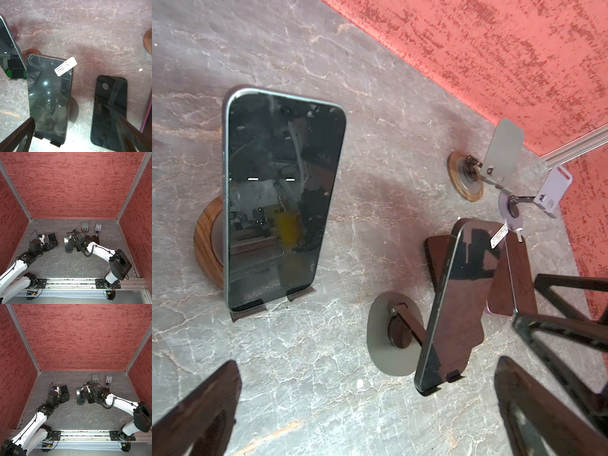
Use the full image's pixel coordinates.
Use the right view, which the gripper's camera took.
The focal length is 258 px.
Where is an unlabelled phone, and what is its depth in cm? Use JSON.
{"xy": [277, 198], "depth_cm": 16.1}
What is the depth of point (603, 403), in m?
0.16
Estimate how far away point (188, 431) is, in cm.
6.8
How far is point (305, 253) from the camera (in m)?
0.20
